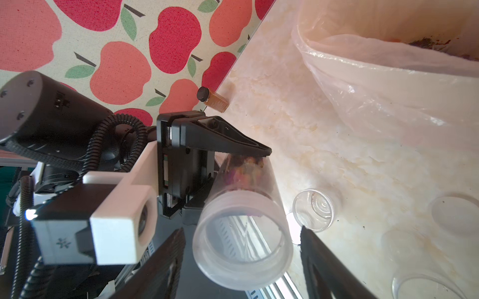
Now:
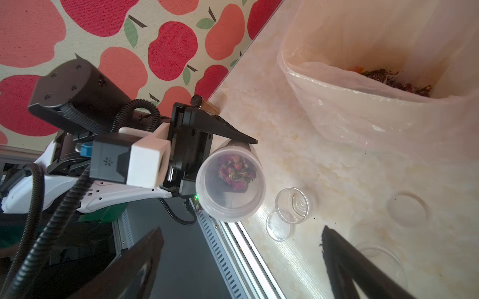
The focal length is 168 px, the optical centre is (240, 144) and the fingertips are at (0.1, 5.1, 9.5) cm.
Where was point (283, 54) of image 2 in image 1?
[299, 29]
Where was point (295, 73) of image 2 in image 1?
[317, 52]
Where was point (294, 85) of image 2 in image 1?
[314, 69]
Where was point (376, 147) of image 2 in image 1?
[422, 140]
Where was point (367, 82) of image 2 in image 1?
[427, 55]
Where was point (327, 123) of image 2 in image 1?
[360, 115]
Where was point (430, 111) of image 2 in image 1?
out of view
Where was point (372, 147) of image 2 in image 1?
[416, 140]
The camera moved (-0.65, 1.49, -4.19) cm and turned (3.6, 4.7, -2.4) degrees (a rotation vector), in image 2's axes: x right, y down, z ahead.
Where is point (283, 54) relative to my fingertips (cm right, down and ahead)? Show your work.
Match in image 1: (299, 29)
Lens distortion: small
With the camera's turn undone = (299, 29) rotated by (-3.6, -4.7, 2.4) degrees = (286, 49)
Shift in y = 49 - 54 = -5 px, too small to triangulate
Estimated depth: about 23.0 cm
Right of the camera: about 5.8 cm
Down from the camera: about -11.5 cm
From the fingertips = (right, down, depth) - fingertips = (5.8, -11.5, 23.0) - (0.1, 5.1, 9.5) = (5.7, -16.6, 13.5) cm
Would closing now pinch that exact spot? no
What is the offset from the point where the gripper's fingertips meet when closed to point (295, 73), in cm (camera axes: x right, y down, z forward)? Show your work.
Match in image 1: (317, 52)
Lens distortion: small
With the camera's turn undone = (317, 52) rotated by (-3.6, -4.7, 2.4) degrees = (302, 71)
Shift in x = 302 - 295 = 7 px, too small to triangulate
Estimated depth: about 21.5 cm
Right of the camera: about 7.0 cm
Down from the camera: about -8.5 cm
From the fingertips = (right, down, depth) - fingertips = (7.0, -8.5, 21.5) - (0.1, 5.1, 9.5) = (6.9, -13.6, 12.0) cm
Would closing now pinch that exact spot? no
